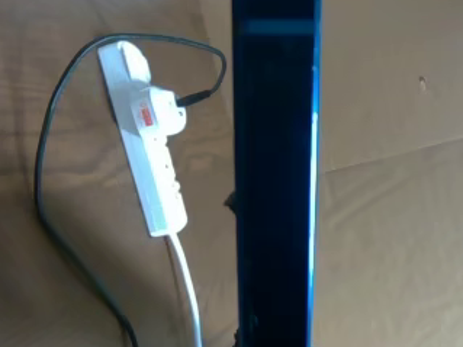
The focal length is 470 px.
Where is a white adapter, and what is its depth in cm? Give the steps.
Position in the image: (148, 115)
Edges: (128, 43), (183, 226)
Apparent size = sqrt((183 - 128)^2 + (226 - 43)^2) = 191 px
Actual size: about 20.5 cm
Depth = focal length * actual size / apparent size = 470 * 20.5 / 191 = 50.4 cm
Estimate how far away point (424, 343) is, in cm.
92.5
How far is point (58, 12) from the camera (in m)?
0.43
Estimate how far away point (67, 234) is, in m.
0.37
